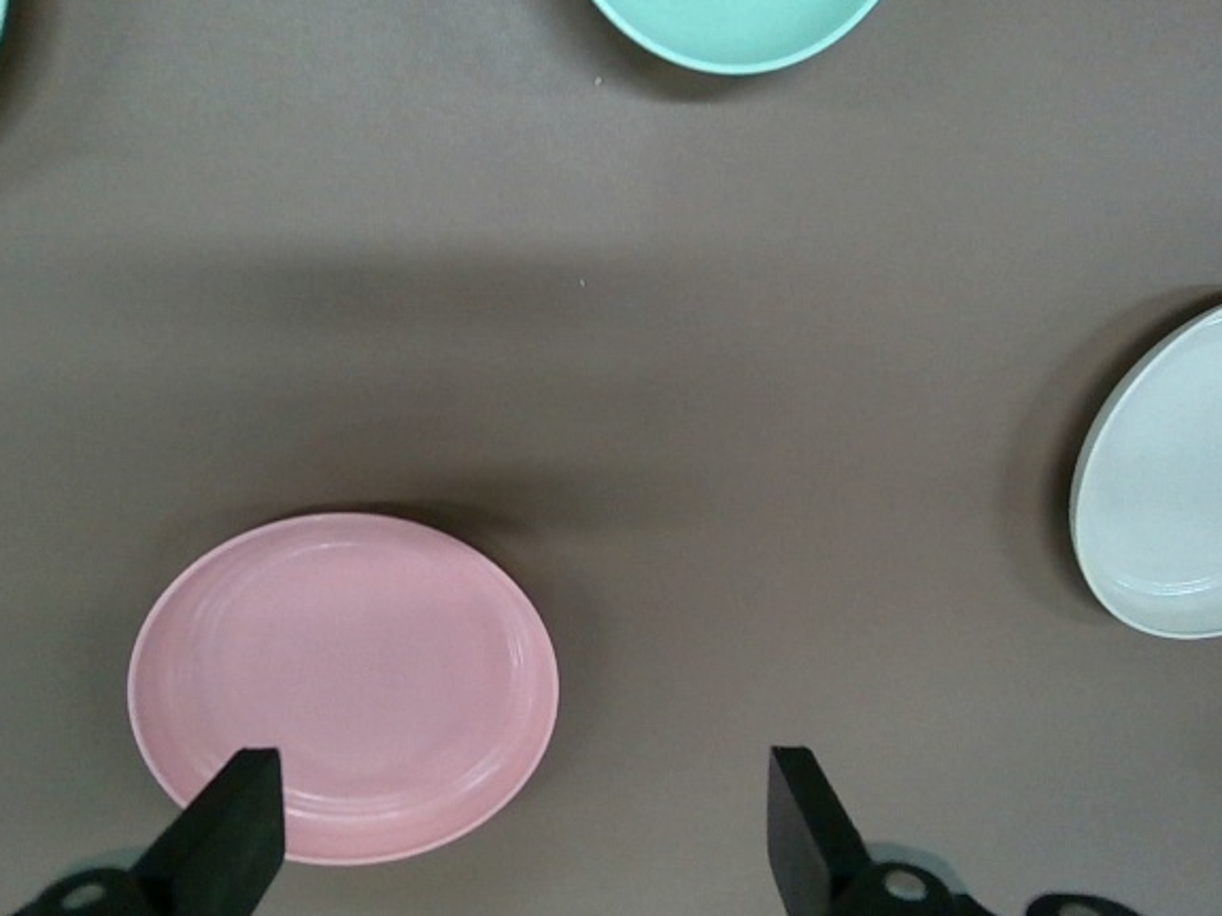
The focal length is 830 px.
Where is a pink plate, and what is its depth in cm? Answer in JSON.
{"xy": [364, 645], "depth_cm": 40.4}
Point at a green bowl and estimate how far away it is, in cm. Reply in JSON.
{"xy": [717, 3], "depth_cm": 31.8}
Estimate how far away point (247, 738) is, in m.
0.414
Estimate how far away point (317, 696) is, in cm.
41.1
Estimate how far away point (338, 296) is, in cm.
34.9
